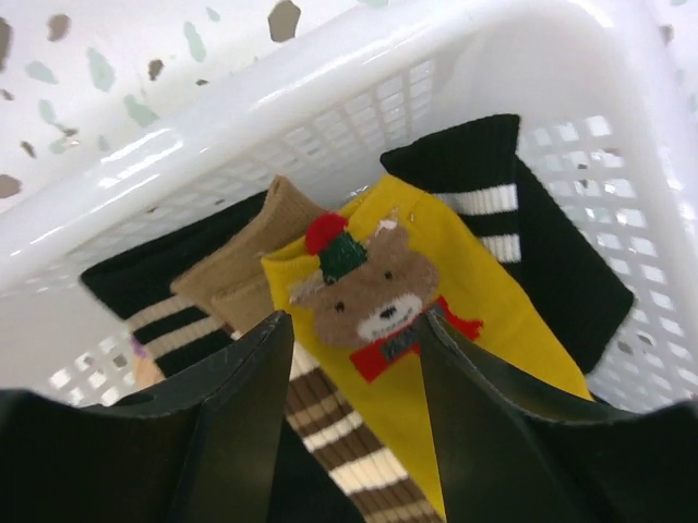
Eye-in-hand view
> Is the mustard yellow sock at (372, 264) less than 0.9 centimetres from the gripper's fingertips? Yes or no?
No.
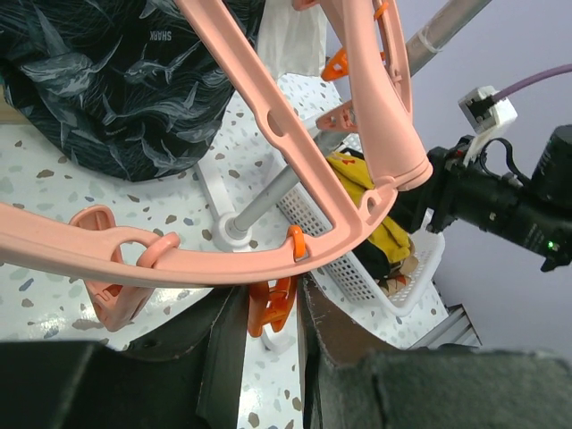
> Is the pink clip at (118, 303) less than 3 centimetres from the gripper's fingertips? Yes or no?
No.
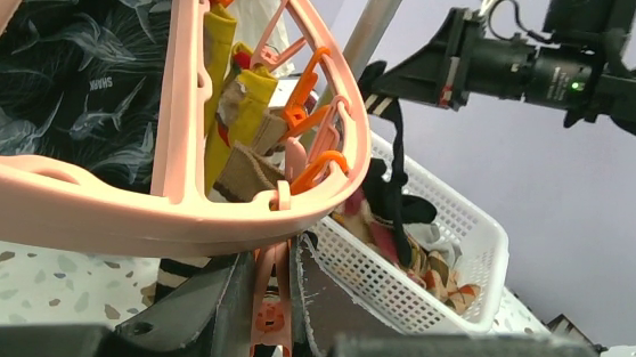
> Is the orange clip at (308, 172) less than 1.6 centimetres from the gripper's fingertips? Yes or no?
No.
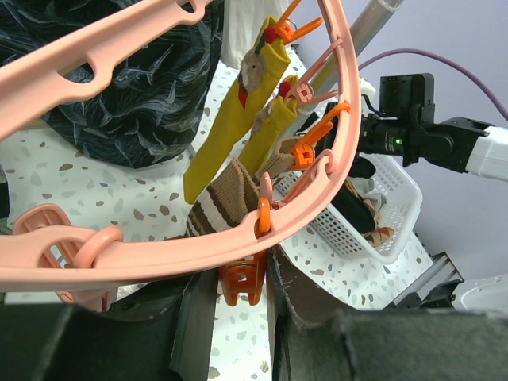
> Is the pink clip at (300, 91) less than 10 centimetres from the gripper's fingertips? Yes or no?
No.
